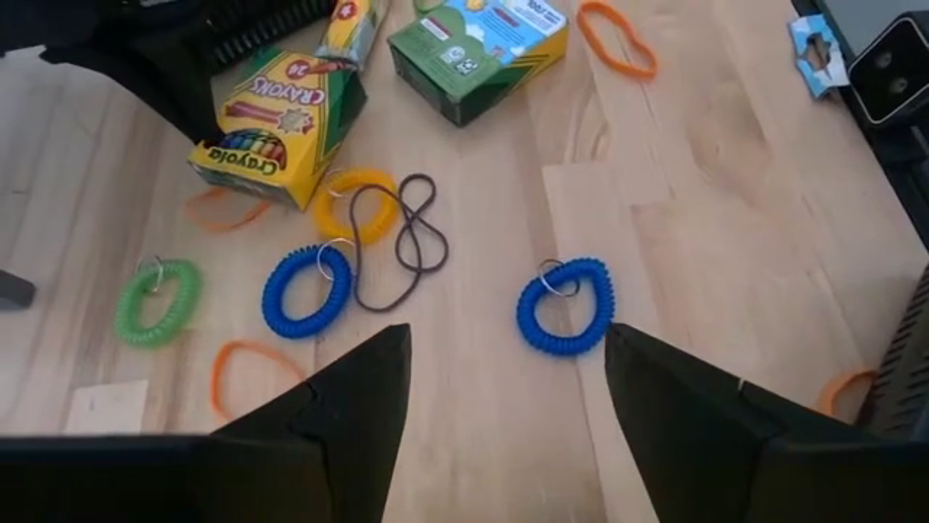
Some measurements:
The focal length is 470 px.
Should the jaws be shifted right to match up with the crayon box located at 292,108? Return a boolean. False
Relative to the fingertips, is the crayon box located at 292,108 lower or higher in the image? Higher
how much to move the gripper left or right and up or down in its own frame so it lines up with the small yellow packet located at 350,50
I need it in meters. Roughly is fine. Left by 0.09 m, up by 0.08 m
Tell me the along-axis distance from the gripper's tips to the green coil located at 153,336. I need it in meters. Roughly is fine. 0.13 m
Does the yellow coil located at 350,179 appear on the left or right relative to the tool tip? Left
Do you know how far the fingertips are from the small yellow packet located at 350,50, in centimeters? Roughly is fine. 27 cm
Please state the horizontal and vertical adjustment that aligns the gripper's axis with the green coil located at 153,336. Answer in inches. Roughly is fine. Left by 7 in, down by 3 in
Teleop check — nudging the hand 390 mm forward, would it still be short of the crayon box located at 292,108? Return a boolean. False
